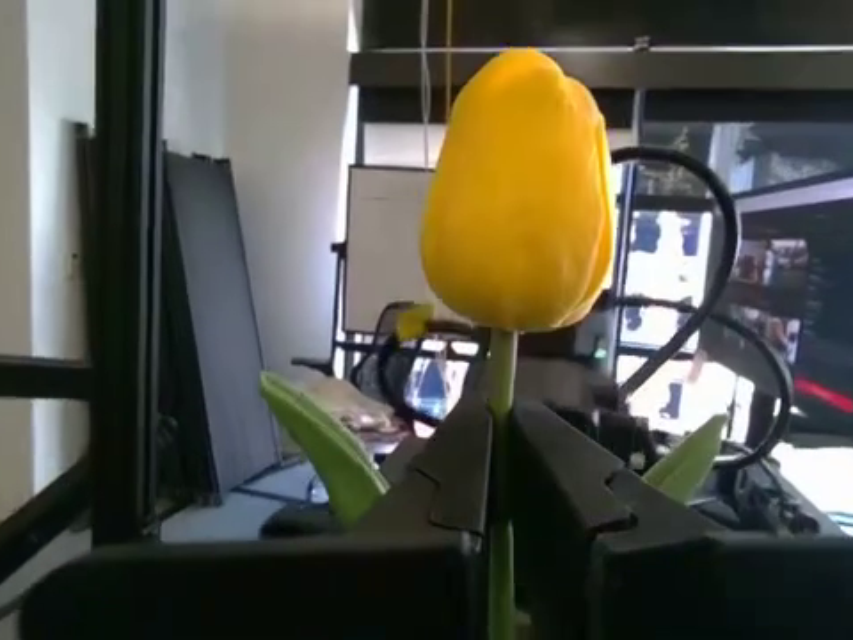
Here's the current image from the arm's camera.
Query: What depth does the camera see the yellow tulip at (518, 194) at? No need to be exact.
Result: about 4 in
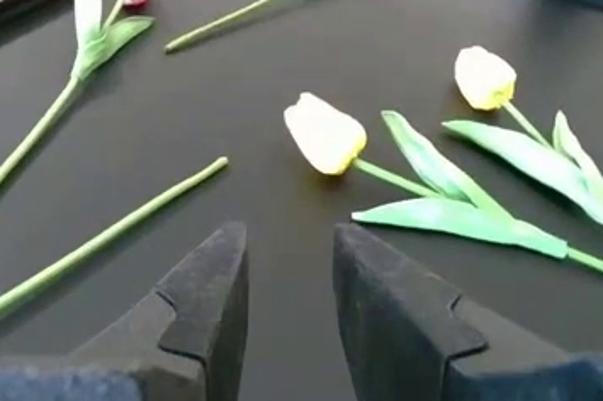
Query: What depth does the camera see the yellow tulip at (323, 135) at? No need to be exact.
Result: about 11 in
